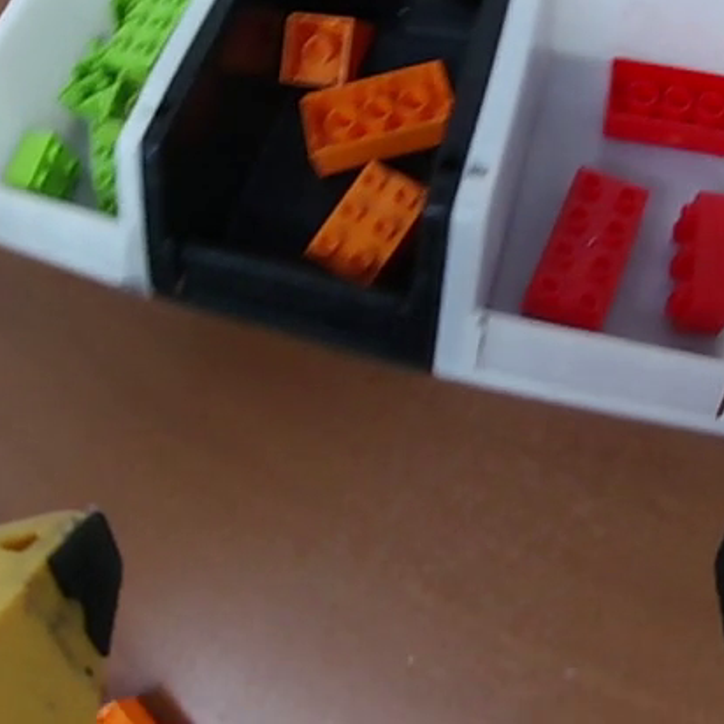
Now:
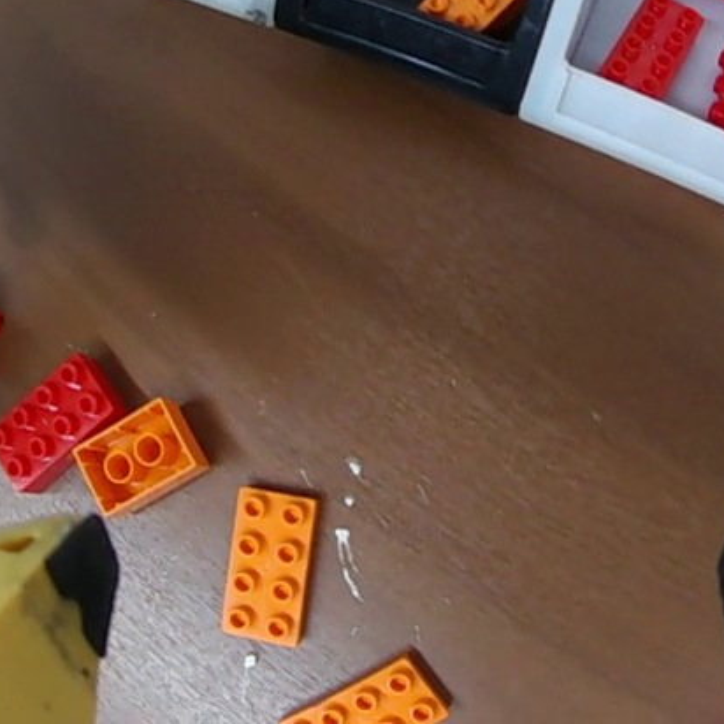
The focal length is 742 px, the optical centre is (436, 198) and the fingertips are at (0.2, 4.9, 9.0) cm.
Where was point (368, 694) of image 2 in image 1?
out of view
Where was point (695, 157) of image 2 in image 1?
[650, 389]
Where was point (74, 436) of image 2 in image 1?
out of view
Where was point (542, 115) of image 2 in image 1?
[461, 370]
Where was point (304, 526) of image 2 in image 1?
out of view
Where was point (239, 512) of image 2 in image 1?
out of view
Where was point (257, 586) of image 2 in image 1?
out of view
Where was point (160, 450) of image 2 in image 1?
out of view
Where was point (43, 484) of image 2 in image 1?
out of view
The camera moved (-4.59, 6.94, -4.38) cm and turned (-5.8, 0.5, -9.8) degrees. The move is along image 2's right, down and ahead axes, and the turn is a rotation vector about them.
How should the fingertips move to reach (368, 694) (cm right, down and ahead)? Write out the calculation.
Same point in image 1: out of view, so can't triangulate
Depth by eye ≈ 23.5 cm
Right of the camera ≈ -2.6 cm
Down from the camera ≈ 19.3 cm
Offset = (right, down, depth) − fingertips = (-2.6, 19.3, 23.5) − (0.2, 4.9, 9.0) = (-2.8, 14.4, 14.5) cm
Between the fingers? no
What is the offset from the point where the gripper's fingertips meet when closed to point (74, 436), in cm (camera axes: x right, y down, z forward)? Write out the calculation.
Same point in image 1: out of view, so can't triangulate
Depth by eye ≈ 26.6 cm
Right of the camera ≈ -15.0 cm
Down from the camera ≈ 9.9 cm
Offset = (right, down, depth) − fingertips = (-15.0, 9.9, 26.6) − (0.2, 4.9, 9.0) = (-15.2, 5.0, 17.6) cm
Between the fingers? no
